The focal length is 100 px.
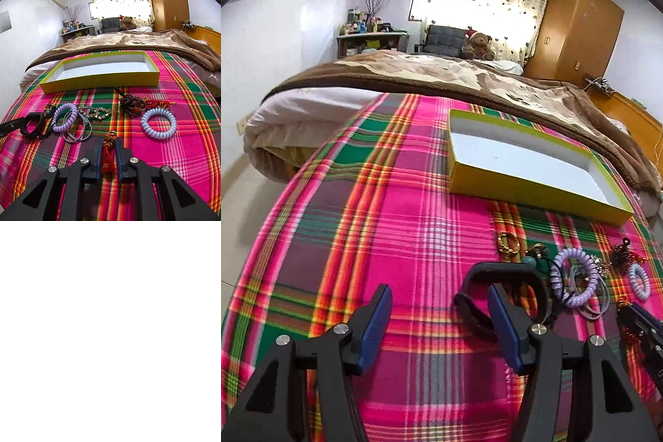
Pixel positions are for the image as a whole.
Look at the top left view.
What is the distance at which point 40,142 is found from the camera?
0.14 metres

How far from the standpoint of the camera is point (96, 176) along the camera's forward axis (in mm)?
63

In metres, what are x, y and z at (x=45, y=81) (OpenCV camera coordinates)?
(-0.175, -0.080, 0.237)

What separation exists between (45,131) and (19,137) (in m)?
0.07

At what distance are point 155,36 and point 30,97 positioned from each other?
60.08 inches

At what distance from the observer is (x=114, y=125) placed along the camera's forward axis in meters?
0.15

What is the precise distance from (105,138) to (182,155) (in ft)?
0.34

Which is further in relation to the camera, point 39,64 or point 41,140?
point 39,64

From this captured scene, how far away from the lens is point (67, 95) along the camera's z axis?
0.704 ft

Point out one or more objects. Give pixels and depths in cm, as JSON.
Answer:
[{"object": "red tassel charm", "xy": [109, 149], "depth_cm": 12.0}]

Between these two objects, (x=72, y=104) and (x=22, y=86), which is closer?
(x=72, y=104)

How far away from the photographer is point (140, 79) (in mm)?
190

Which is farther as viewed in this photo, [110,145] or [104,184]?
[110,145]

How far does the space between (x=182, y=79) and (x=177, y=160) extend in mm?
208

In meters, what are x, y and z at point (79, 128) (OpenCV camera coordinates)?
(-0.046, 0.026, 0.152)

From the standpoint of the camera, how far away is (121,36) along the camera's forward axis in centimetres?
104.7

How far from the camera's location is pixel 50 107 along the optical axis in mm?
179

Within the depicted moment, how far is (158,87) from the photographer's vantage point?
19.7 cm
